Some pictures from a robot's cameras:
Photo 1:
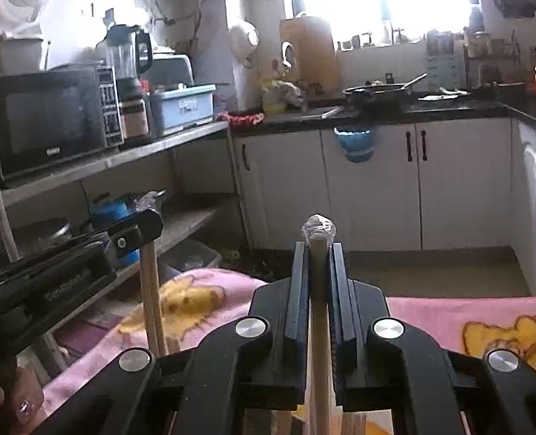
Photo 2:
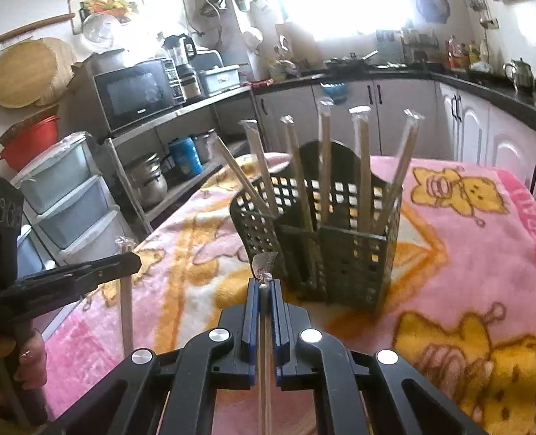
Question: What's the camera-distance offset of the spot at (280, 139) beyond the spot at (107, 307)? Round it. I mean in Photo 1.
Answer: I'd say 0.5 meters.

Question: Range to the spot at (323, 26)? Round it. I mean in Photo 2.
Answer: 1.6 meters.

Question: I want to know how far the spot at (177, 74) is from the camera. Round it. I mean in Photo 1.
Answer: Maybe 1.6 meters.

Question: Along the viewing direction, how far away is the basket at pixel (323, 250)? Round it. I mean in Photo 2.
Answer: The basket at pixel (323, 250) sits about 0.2 meters away.

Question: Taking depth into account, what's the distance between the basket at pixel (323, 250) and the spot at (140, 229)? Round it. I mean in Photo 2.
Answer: roughly 1.0 meters

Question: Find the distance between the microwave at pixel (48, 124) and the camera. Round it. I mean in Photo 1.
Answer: That's 0.9 meters.

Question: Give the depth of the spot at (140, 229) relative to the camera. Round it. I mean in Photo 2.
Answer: 1.0 meters from the camera.

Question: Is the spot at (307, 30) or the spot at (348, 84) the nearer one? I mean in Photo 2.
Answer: Should be the spot at (348, 84).

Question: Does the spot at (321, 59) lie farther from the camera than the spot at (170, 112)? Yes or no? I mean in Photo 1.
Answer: Yes

